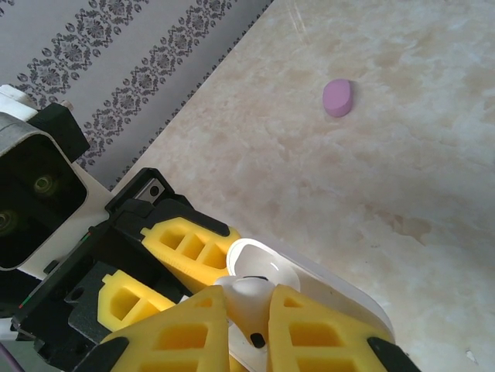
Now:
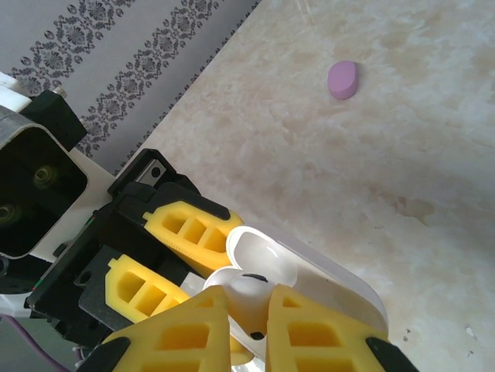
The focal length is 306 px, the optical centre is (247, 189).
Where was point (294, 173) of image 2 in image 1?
[289, 190]
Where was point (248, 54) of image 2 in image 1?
[244, 71]
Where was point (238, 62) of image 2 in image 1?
[234, 79]
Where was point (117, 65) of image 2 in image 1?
[114, 81]
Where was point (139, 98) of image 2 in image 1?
[135, 114]
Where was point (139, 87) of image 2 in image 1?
[136, 103]
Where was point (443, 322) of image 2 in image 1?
[443, 345]
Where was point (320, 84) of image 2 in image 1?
[315, 101]
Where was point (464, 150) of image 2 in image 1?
[459, 169]
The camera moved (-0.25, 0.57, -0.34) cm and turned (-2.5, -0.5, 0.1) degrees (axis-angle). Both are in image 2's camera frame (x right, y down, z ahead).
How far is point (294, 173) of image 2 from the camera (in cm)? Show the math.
Match in image 1: (289, 190)
Lens distortion: small
With the camera's turn undone = (289, 190) rotated by (2.5, 0.5, -0.1) degrees = (292, 177)
Disparity in y = 177 - 173 = 4 px, too small to triangulate
Depth by eye: about 44.2 cm
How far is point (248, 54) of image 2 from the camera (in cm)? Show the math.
Match in image 1: (244, 71)
Lens distortion: small
With the camera's turn undone = (244, 71) rotated by (2.5, 0.5, -0.1) degrees = (246, 55)
Disparity in x = 246 - 248 = -2 px, too small to triangulate
Depth by eye: about 62.0 cm
